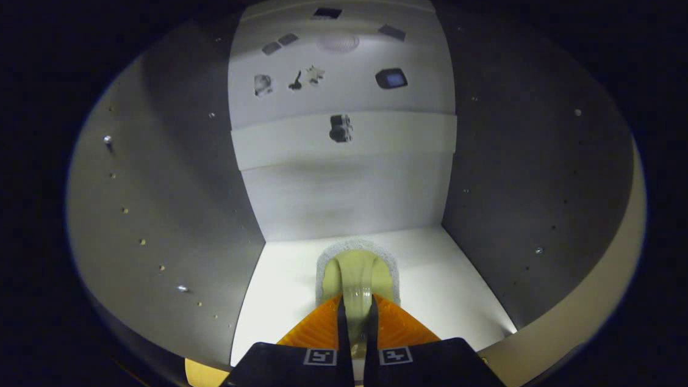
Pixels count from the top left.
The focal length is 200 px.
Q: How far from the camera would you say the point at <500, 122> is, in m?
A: It's roughly 0.165 m from the lens.
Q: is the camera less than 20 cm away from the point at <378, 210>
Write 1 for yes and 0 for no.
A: 0
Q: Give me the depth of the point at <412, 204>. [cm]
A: Roughly 32.9 cm.
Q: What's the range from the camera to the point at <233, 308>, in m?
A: Depth: 0.187 m.
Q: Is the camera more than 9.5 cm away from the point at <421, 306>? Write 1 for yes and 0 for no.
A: 1
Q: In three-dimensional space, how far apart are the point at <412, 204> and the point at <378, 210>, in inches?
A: I'd say 2.4 in.
